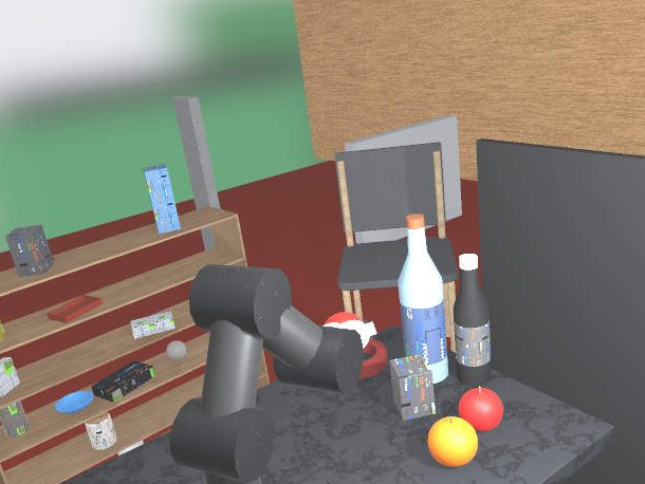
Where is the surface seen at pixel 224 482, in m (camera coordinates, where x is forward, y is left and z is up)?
(0.753, 0.116, -0.285)

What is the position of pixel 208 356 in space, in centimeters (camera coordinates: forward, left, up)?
(76.8, 13.6, -13.8)

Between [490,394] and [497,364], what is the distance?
1.999 ft

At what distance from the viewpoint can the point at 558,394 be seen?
1.410 m

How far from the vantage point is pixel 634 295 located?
1.181 m

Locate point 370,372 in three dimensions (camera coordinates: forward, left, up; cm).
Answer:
(117.1, -8.9, -24.1)

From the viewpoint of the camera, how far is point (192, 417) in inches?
29.71

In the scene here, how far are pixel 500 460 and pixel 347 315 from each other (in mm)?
324

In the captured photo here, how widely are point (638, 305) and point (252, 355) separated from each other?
795 mm

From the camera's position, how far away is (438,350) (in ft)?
3.625

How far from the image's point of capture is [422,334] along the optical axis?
109.0cm

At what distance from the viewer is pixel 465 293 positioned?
1.055 meters

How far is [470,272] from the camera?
104.2 centimetres

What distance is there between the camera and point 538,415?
0.997 m

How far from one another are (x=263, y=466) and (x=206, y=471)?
0.222ft

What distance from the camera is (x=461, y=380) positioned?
3.642 ft
